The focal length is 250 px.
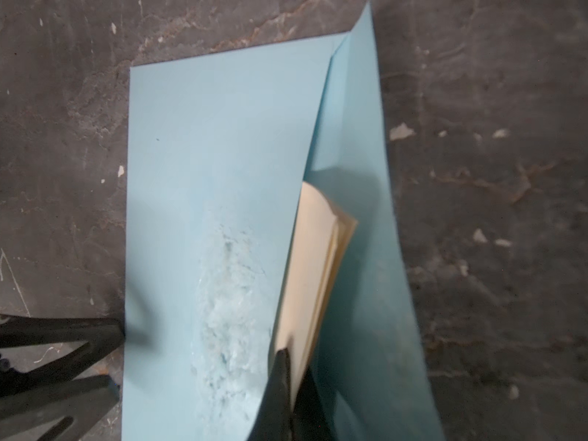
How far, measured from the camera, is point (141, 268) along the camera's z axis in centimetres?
12.9

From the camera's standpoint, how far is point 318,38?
3.44 inches

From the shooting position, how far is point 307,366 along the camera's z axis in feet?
0.251

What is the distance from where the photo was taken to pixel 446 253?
7.7 cm

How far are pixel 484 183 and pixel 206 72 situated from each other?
0.365 ft

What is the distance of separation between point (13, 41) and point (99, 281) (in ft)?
0.561

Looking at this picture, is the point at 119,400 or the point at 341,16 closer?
the point at 341,16

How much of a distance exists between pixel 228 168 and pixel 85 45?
120 millimetres

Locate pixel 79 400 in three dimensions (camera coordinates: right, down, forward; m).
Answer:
(-0.088, 0.069, 0.101)

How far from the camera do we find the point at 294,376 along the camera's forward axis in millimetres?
76

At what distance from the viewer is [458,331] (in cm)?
7.7

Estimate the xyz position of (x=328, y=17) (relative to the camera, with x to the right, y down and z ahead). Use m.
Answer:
(0.012, -0.067, 0.087)

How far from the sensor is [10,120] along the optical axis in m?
0.175

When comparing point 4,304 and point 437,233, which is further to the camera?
point 4,304

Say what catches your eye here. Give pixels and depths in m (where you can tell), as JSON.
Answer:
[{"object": "letter", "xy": [314, 275]}, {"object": "envelope", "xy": [203, 153], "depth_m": 0.110}]

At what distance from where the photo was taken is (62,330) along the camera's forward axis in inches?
4.74

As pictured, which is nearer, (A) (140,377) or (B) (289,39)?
(B) (289,39)
